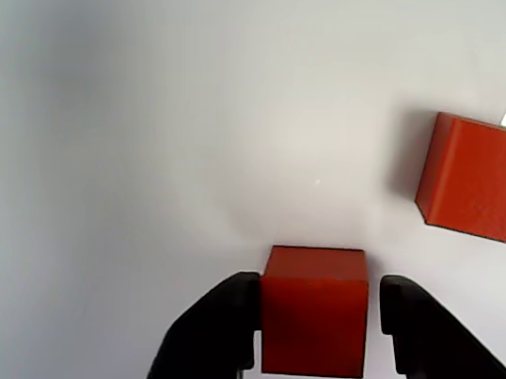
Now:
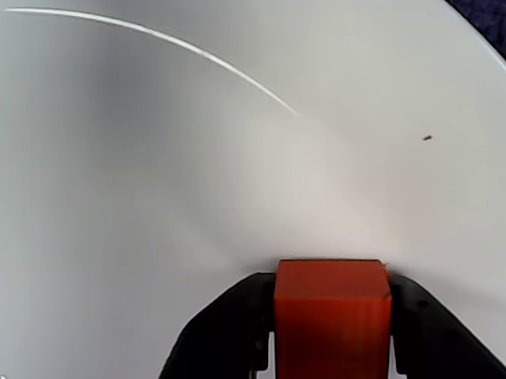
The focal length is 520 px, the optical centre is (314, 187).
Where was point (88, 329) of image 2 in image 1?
[225, 148]
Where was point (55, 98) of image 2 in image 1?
out of view
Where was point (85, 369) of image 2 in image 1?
[193, 196]
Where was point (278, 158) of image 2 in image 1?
[493, 37]
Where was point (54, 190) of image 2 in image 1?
out of view
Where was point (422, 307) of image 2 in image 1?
on the gripper
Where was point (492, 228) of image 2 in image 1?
out of view
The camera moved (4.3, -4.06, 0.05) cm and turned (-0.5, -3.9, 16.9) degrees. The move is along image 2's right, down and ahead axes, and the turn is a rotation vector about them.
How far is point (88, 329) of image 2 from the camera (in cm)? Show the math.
In image 1: (225, 148)
Lens distortion: too large to triangulate
Depth ≈ 11.5 cm
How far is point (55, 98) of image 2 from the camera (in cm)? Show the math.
In image 1: out of view, so can't triangulate
Depth ≈ 10.6 cm
